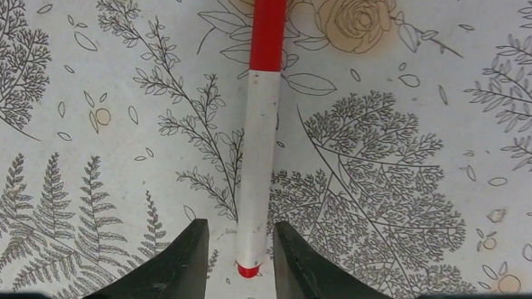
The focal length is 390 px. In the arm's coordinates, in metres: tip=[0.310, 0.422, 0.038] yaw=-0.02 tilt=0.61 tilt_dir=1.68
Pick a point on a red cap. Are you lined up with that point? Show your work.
Red cap: pixel (269, 14)
Going straight down, the gripper lands at: (246, 206)
Offset right in the picture ~ 0.009 m
Offset up in the picture ~ 0.078 m
Picture right, in the arm's axes = (cos(yaw), sin(yaw)) = (cos(-0.02), sin(-0.02)) = (1.000, -0.020)
Picture up, in the arm's axes = (-sin(yaw), cos(yaw)) = (0.020, 1.000)
Move = offset right * picture right + offset up * picture up = 0.009 * (1.000, -0.020) + 0.078 * (0.020, 1.000) = (0.011, 0.078) m
New position = tip + move = (0.310, 0.422) + (0.011, 0.078) = (0.321, 0.500) m
Length of the move = sqrt(0.011**2 + 0.078**2) = 0.079 m
Lined up (within 0.02 m)? 0.079 >= 0.02, so no
